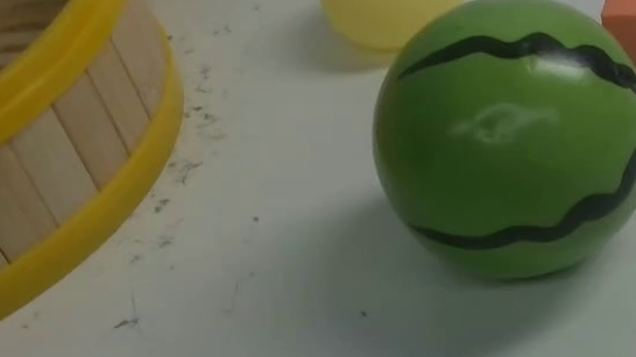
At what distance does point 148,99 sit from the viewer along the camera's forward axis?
0.376 m

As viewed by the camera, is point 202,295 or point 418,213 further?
point 202,295

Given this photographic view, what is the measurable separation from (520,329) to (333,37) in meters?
0.175

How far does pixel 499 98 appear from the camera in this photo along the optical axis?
0.254 meters

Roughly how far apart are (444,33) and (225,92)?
0.155 meters

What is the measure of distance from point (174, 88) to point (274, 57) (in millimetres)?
43

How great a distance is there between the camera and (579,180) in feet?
0.842

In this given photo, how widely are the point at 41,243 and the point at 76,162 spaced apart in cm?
2.8

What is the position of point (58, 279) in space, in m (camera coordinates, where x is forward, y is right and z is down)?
(0.350, -0.082, 0.033)

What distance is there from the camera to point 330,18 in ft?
1.315

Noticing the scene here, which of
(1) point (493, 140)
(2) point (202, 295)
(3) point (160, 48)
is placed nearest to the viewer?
(1) point (493, 140)

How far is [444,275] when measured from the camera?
0.307m

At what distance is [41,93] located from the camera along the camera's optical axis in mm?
326

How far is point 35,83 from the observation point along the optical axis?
32.5 centimetres

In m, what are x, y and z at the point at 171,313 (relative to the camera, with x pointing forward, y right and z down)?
(0.325, -0.044, 0.041)

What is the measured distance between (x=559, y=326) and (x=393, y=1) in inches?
5.95

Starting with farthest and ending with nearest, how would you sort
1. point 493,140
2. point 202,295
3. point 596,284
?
point 202,295
point 596,284
point 493,140

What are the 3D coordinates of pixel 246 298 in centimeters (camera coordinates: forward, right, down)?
(32.2, -2.1, 3.6)

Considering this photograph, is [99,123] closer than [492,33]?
No

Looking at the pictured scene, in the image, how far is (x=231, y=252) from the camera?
0.340 meters

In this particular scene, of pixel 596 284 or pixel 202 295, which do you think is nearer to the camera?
pixel 596 284

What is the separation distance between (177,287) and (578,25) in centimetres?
14.8

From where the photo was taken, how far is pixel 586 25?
0.885 feet
